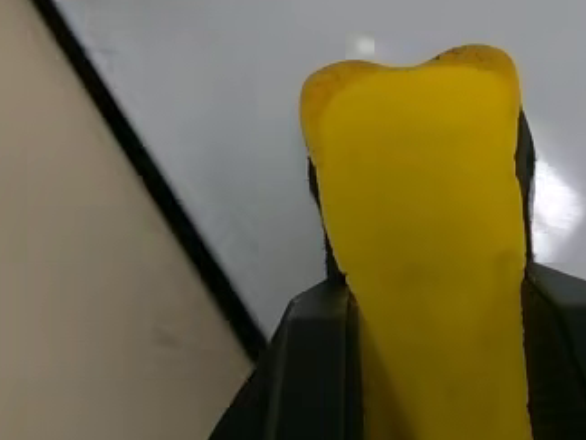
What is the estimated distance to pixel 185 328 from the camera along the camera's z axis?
129mm

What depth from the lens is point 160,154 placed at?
0.474 feet

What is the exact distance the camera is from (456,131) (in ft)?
0.321

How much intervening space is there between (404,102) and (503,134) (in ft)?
0.048

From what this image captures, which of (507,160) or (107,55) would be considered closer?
(507,160)

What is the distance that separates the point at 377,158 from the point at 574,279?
31mm

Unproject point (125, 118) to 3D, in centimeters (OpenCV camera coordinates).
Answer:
(-3.3, -2.0, 14.6)

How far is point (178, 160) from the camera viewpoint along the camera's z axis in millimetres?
143

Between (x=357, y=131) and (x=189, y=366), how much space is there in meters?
0.053

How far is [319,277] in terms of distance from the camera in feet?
0.414

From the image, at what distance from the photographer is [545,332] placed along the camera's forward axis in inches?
3.24

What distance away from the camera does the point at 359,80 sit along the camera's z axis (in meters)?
0.103

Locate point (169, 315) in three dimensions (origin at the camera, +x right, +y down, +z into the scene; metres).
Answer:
(-0.022, 0.017, 0.130)

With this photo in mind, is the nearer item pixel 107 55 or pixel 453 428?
pixel 453 428

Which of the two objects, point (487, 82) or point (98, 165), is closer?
point (487, 82)

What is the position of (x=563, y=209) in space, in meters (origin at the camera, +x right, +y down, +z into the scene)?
(0.045, -0.002, 0.116)

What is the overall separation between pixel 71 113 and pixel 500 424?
0.106m

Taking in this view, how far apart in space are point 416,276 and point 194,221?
0.185ft

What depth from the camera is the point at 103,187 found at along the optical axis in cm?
14.2

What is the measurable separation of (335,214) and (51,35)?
89mm

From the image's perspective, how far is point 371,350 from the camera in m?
0.094
